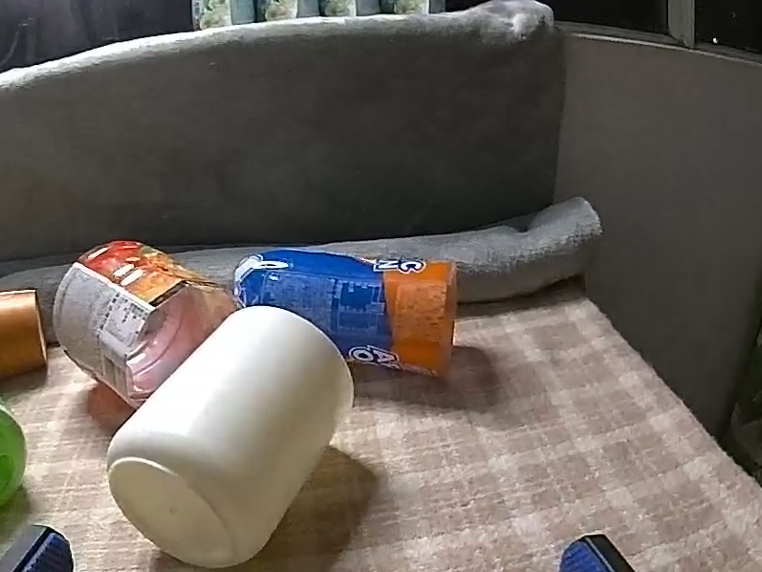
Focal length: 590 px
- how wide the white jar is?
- 6.7 cm
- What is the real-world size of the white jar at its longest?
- 11.2 cm
